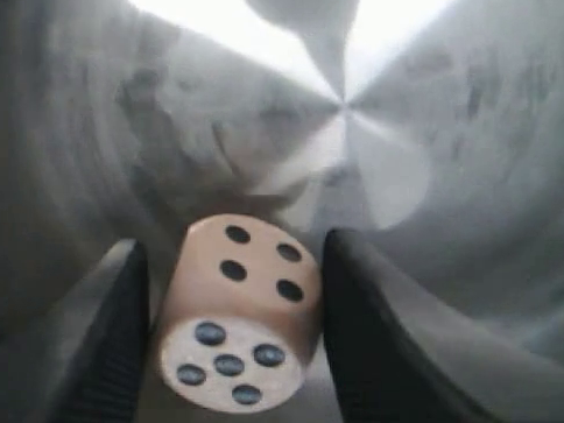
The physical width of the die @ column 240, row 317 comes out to 0.030 m.
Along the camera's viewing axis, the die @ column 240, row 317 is 0.103 m out.
